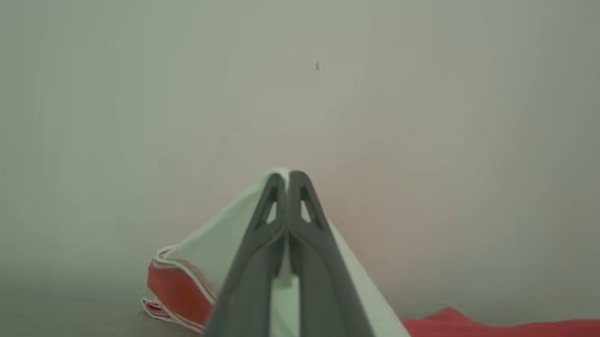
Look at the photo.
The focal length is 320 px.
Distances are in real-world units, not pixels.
What distance is there between point (11, 63) and point (435, 72)? Reply in plain English.

Point (11, 63) and point (435, 72) are 49.0 cm apart.

How distant is point (346, 172) from point (537, 259)? Reply in plain English.

The straight-line distance between point (537, 259) and point (346, 172) is 41.7 cm.

From this vantage point, how far off is point (537, 259)? Reply in plain English.

As far as I can tell, point (537, 259) is 57.2 cm from the camera.

For this image, determine the depth of point (435, 72). Reply in plain English.

Looking through the camera, point (435, 72) is about 41.5 cm away.

Give me the depth of point (576, 303). Reply in plain English.

Relative to the camera, point (576, 303) sits at a depth of 64.0 cm.

Order point (11, 63) and point (538, 118) by distance to the camera: which is closest? Reply in plain English.

For point (11, 63) versus point (538, 118), closer to the camera is point (11, 63).

Is point (346, 172) at less than 80 cm from the camera? True or false?

True.

Give me the direct distance from point (538, 118) to point (576, 303). Reply in plain English.

The vector from point (538, 118) to point (576, 303) has a length of 43.8 cm.

